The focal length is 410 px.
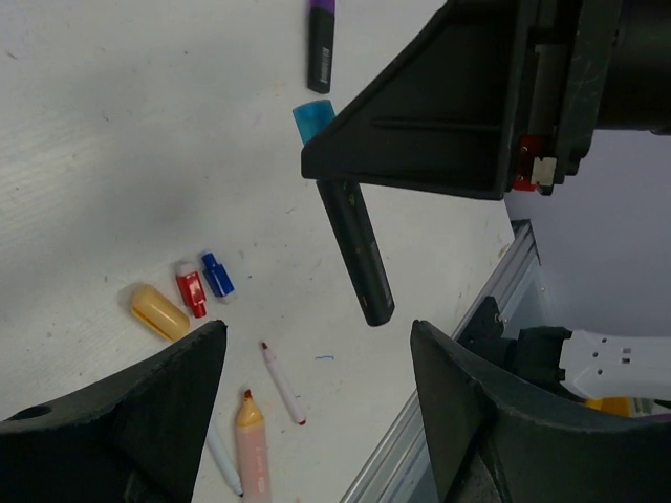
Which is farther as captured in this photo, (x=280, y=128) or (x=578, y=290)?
(x=578, y=290)

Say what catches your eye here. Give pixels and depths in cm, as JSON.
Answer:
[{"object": "cyan cap", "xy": [311, 118], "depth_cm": 18.0}]

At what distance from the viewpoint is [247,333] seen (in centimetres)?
33.4

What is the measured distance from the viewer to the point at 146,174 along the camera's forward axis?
0.918 feet

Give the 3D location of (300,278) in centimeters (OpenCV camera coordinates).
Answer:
(-3.8, 2.1, 37.4)

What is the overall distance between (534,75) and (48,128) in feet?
0.860

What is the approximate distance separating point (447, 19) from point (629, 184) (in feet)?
2.008

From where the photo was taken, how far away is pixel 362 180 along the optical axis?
158 mm

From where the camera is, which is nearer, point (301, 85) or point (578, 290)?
point (301, 85)

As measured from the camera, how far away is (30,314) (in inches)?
9.20

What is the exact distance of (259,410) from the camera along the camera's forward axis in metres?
0.329

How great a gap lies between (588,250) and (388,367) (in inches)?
18.03

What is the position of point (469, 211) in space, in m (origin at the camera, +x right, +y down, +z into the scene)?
(0.184, -0.063, 0.591)

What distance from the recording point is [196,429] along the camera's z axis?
115 millimetres

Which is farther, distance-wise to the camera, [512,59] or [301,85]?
[301,85]

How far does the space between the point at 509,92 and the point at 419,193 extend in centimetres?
38.6

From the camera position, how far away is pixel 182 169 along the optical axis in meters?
0.298

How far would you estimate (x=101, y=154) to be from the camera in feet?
0.854
